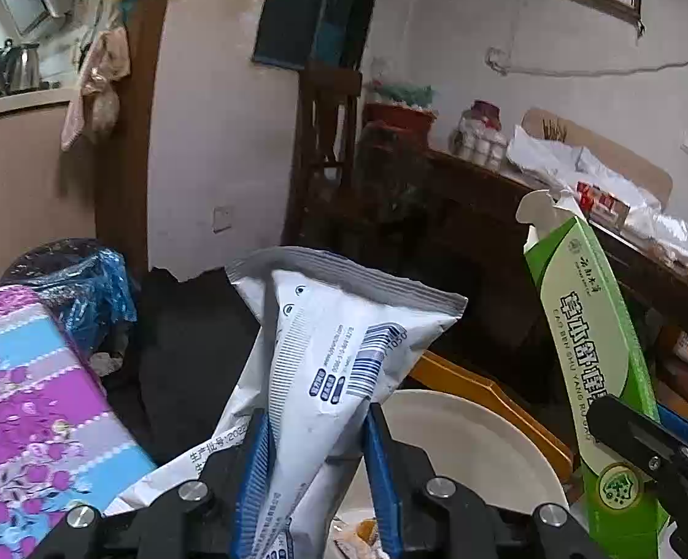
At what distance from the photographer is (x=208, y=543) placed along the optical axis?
5.6cm

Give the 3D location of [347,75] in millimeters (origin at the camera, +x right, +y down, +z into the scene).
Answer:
(27, -889, 1464)

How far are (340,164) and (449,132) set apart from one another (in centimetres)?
59.5

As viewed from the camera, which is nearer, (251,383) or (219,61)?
(251,383)

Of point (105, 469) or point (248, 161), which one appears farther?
point (248, 161)

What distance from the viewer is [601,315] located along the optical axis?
13.2 cm

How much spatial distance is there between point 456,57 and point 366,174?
79.9 centimetres

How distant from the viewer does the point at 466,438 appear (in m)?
0.367

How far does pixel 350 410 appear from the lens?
4.01 inches

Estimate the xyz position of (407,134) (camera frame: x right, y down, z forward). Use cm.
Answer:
(29.4, -66.3, 161.0)

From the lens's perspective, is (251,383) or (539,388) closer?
(251,383)

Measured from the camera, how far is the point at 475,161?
1.268 m

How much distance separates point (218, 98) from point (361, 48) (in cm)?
103.1

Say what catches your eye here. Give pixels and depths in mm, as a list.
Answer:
- white bin (487, 445): 355 mm
- silver wrapper (339, 353): 113 mm

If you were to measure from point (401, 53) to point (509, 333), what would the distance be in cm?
149.9

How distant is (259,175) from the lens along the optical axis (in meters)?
1.356

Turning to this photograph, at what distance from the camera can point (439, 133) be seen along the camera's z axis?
1.759 m

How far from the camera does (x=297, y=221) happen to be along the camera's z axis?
1.569 m
